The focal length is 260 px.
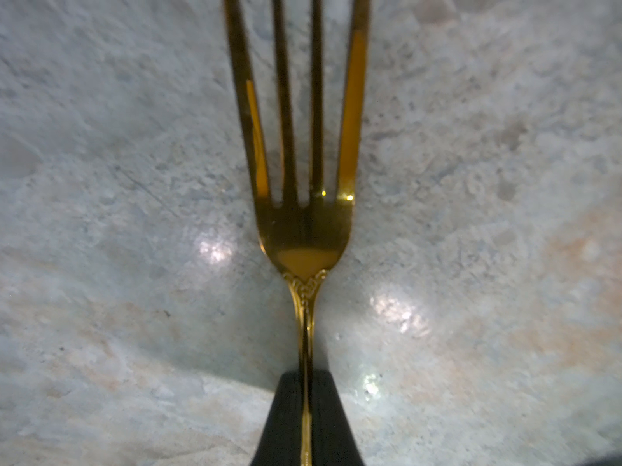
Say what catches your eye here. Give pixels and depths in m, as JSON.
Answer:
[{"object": "gold fork", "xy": [304, 225], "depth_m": 0.071}]

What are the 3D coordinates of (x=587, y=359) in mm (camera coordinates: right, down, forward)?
(95, 41, 91)

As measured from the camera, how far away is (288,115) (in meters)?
0.063

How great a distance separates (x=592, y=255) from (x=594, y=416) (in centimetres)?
6.9

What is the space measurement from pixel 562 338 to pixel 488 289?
34 millimetres

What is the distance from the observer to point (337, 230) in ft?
0.237

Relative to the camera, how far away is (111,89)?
60 mm

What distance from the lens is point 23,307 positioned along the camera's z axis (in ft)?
0.266

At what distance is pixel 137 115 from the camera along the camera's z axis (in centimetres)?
6.2

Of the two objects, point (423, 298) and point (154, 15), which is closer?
point (154, 15)

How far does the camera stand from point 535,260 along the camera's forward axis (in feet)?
0.254

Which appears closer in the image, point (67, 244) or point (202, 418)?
point (67, 244)

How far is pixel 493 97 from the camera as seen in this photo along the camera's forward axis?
0.062m

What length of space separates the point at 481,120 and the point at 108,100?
9.0 centimetres

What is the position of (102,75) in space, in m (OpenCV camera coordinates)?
(-0.048, -0.034, 0.059)

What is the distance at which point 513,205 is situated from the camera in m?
0.072

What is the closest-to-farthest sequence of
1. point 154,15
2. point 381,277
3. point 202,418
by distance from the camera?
point 154,15, point 381,277, point 202,418
